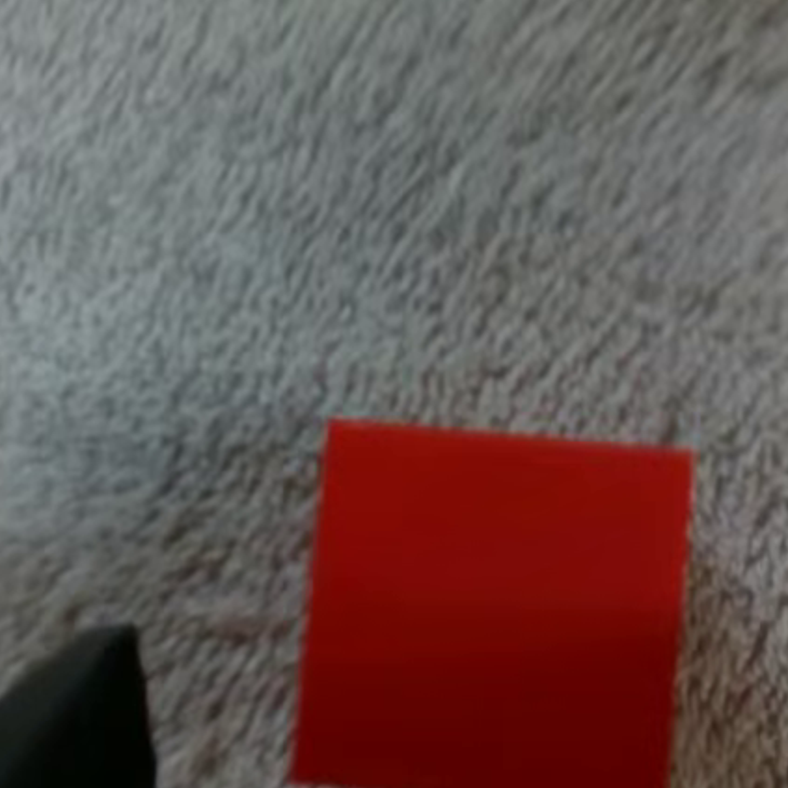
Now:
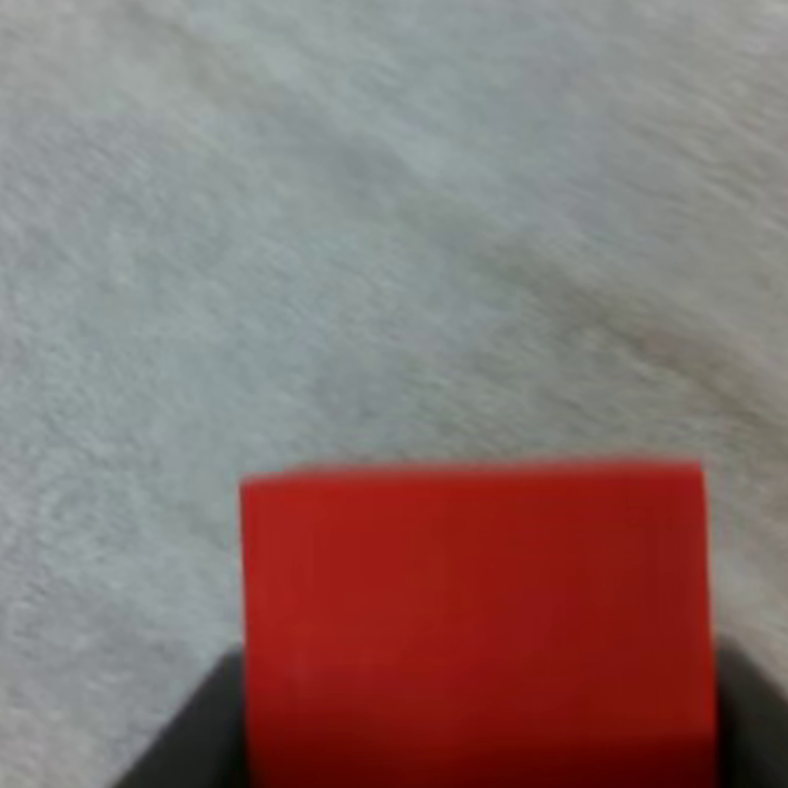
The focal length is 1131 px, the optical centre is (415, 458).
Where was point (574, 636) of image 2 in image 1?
moved
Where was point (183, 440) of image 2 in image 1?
hidden
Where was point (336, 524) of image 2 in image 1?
moved
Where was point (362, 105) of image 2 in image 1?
out of view
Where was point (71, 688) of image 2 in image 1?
out of view
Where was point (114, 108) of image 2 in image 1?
out of view
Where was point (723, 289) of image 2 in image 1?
out of view
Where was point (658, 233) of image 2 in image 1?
out of view
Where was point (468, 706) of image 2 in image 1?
moved
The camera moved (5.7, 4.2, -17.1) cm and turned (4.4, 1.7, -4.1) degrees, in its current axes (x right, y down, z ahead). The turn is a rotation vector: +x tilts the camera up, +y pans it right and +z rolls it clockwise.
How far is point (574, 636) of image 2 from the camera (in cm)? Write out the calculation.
Match in image 1: it moved, so can't triangulate
Depth ≈ 10.6 cm
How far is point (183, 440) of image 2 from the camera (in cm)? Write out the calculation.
Match in image 1: hidden, so can't triangulate
Depth ≈ 32.7 cm
